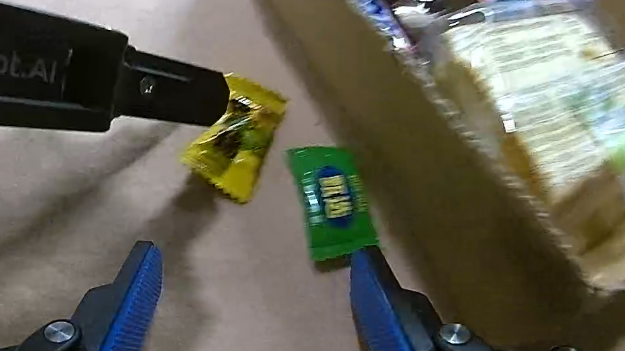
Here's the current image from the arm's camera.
Taking the yellow packet seen at (237,147) as reference, does the green packet seen at (331,200) lie to the right or left of it in the picture?
right

Quick one: the green packet seen at (331,200) wider than 0.9 cm?
yes

Using the green packet seen at (331,200) as the origin, is the yellow packet seen at (237,147) up or down along the image's vertical axis?
up

